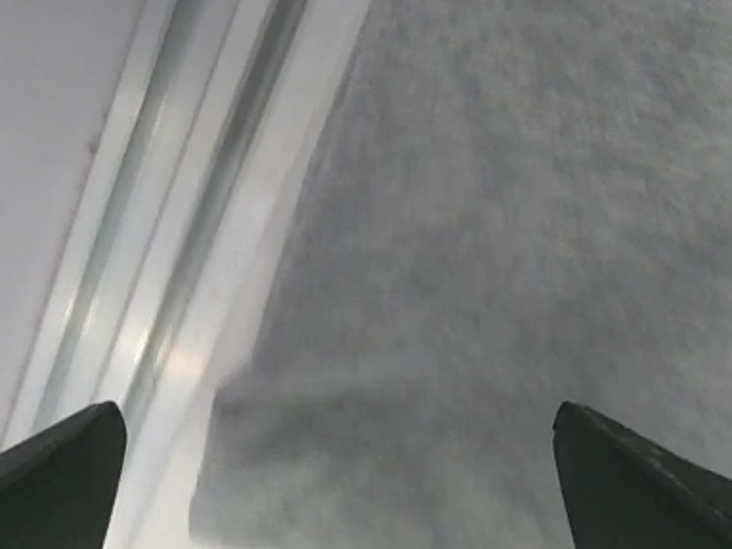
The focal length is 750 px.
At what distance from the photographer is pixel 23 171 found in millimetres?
206

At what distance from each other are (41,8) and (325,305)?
0.105m

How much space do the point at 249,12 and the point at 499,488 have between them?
0.141 metres

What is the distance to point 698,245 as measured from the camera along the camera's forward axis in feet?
0.580

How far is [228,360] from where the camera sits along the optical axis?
0.698 ft

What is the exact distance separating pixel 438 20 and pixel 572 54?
0.105ft

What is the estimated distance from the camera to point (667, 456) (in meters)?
0.112

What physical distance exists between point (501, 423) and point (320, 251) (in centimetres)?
6.6

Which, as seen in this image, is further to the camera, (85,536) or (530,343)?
(530,343)

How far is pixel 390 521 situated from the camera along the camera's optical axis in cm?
21.0

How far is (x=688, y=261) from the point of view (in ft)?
0.585

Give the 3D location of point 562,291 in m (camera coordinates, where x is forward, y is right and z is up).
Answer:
(0.187, 0.048, -0.005)

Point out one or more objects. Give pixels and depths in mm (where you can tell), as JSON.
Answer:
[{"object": "grey t-shirt", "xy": [646, 207]}, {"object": "aluminium rail", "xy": [159, 245], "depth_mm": 211}]

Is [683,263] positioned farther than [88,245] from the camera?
No

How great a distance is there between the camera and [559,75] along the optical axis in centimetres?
17.7

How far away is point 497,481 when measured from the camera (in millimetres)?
199

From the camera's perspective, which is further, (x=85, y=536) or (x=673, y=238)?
(x=673, y=238)

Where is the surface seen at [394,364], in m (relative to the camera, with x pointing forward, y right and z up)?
(0.200, 0.007, -0.024)
